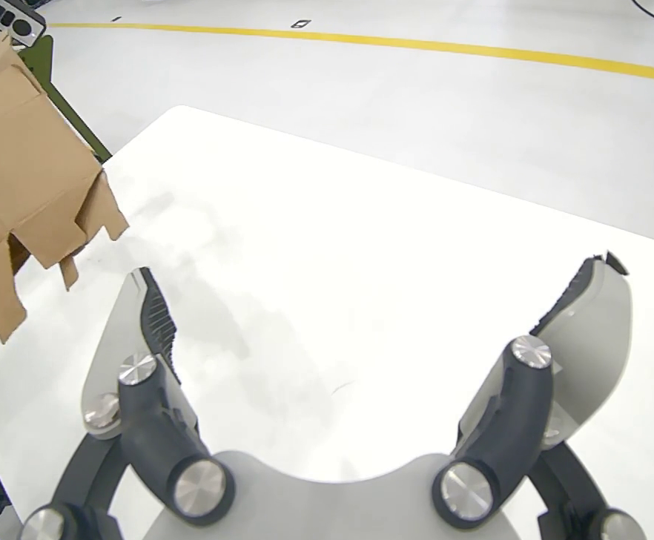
What distance is the spot at (x=243, y=33) from the camera at?
215.7 centimeters

Using depth, how far is the spot at (x=243, y=33) from the spot at (x=529, y=447)?
267.3 centimeters

Which has the larger depth value, the spot at (x=632, y=147) or the spot at (x=391, y=20)?
the spot at (x=391, y=20)

Check whether the distance from the camera to the spot at (x=529, y=447) is below 12 centimeters.
yes

Estimate the distance between the camera and the spot at (x=564, y=348).
7.5 centimeters

How far into the scene is the spot at (x=572, y=408), counting from the camera?
7.5 centimeters

Calculate the distance from the spot at (x=274, y=329) to the spot at (x=632, y=147).
138.4 centimeters

Quick check: how far is the spot at (x=564, y=348) from the spot at (x=391, y=20)?
222.7 centimeters

